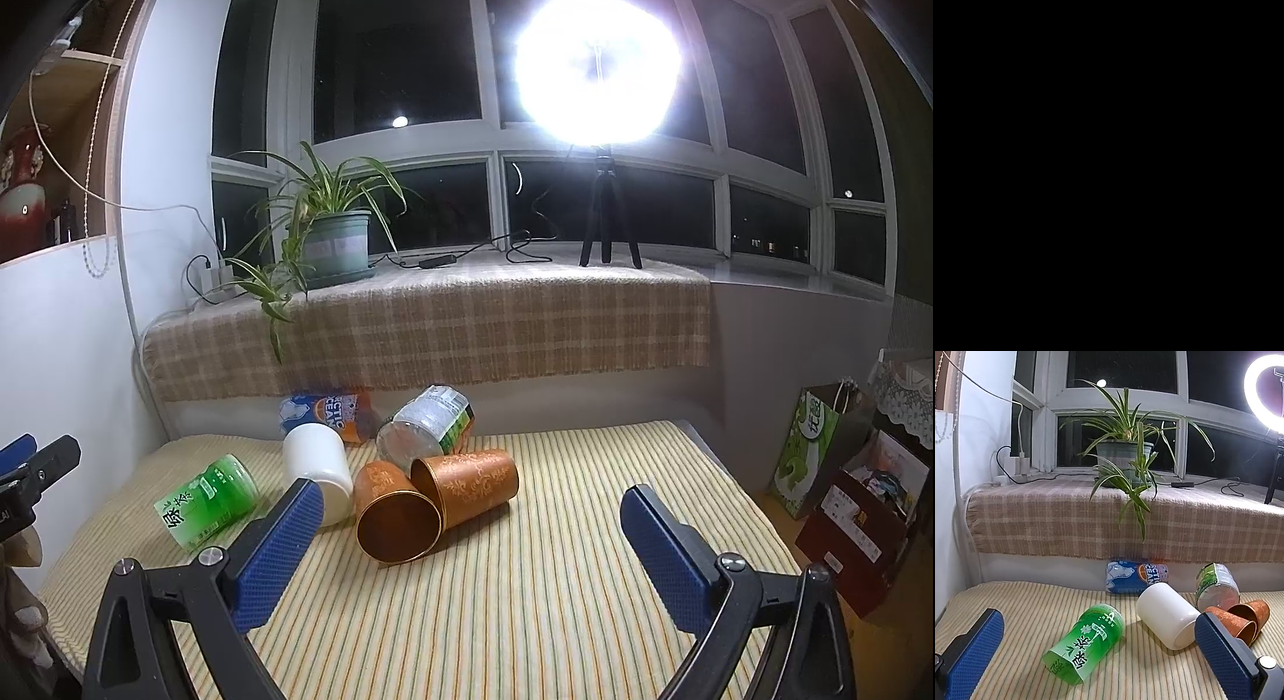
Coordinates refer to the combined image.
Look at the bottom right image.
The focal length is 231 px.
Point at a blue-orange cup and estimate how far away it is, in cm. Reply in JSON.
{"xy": [1136, 576], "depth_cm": 43.9}
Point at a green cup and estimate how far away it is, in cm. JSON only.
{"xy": [1085, 653], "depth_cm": 25.4}
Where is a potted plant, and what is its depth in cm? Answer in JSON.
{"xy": [1123, 456], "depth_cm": 52.1}
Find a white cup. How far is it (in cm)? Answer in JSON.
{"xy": [1167, 619], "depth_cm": 30.9}
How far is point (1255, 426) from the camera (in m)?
1.003
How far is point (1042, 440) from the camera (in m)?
1.074
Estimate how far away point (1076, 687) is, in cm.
25.2
